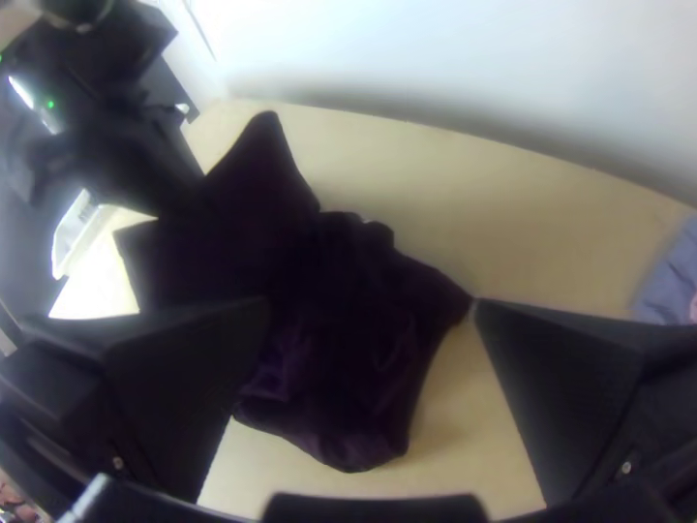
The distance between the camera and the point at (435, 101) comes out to 607 mm.
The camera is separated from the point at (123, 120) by 141 mm.
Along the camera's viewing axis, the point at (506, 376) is 83 mm out.
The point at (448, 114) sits 616 mm from the camera.
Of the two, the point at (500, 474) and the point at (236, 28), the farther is the point at (236, 28).
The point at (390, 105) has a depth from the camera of 698 mm.
